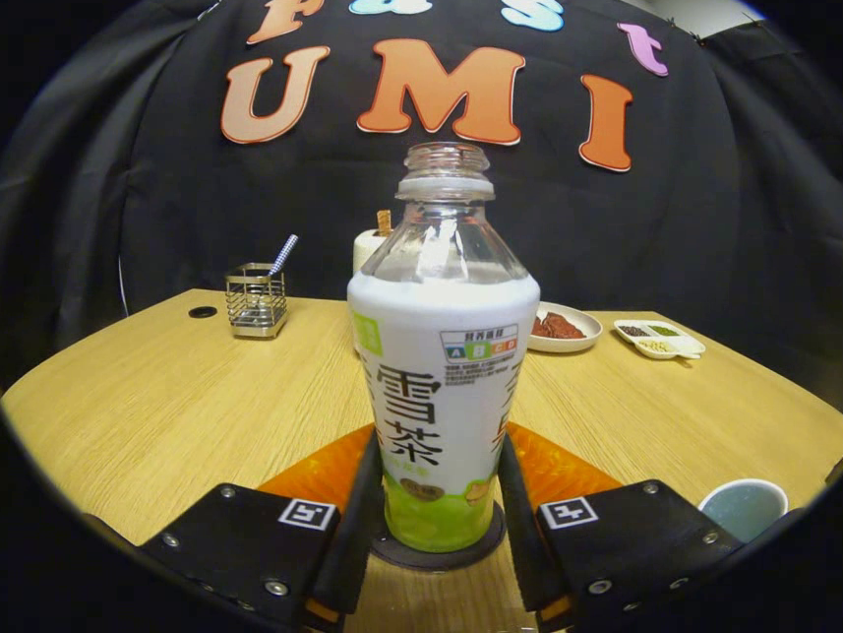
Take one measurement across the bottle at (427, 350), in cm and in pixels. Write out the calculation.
Actual span ~ 4.8 cm
Opposite edges: (363, 362), (529, 333)
Span in the image = sqrt((529 - 363)**2 + (362 - 333)**2) = 169 px
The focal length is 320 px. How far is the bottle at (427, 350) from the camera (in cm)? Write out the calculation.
Distance = focal length * actual span / span in the image = 320 * 4.8 / 169 = 9.1 cm
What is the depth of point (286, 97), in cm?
54.8
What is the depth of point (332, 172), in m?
0.609
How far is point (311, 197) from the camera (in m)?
0.625
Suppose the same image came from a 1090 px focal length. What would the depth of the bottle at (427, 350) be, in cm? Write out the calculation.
Distance = focal length * actual span / span in the image = 1090 * 4.8 / 169 = 31.0 cm
